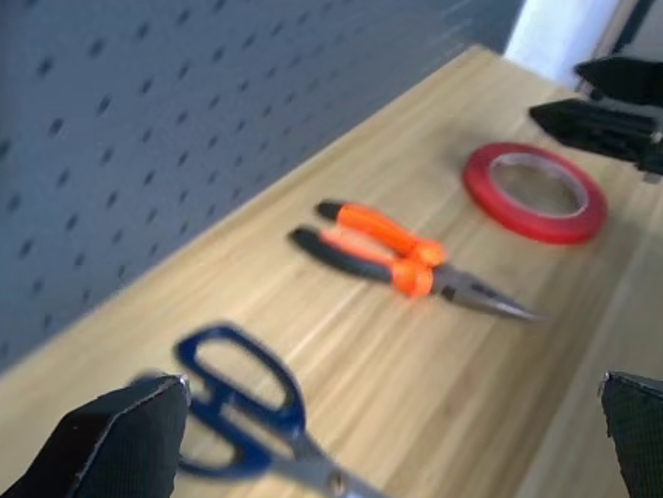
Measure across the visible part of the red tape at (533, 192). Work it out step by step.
Physical size ≈ 10.7 cm
Opposite edges: (469, 160), (600, 226)
Apparent size = √((600 − 469)² + (226 − 160)²) = 147 px
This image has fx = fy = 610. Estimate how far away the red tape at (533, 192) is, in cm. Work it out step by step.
Depth = focal length × physical size / apparent size = 610 × 10.7 / 147 = 44.4 cm
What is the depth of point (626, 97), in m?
0.41
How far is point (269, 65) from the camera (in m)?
0.33
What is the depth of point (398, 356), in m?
0.33
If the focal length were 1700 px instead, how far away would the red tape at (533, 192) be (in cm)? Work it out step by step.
Depth = focal length × physical size / apparent size = 1700 × 10.7 / 147 = 123.7 cm
